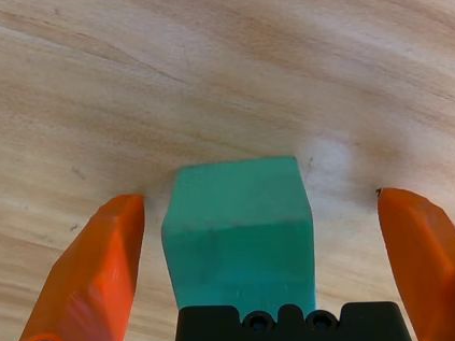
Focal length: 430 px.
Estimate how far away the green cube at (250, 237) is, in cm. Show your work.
True span ≈ 4.0 cm
Endpoints: (162, 244), (314, 233)
Span in the image = √((314 − 162)² + (244 − 233)²) = 152 px
Distance = focal length × true span / span in the image = 430 × 4.0 / 152 = 11.3 cm
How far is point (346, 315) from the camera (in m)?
0.079
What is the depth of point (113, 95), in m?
0.136
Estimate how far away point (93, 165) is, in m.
0.148
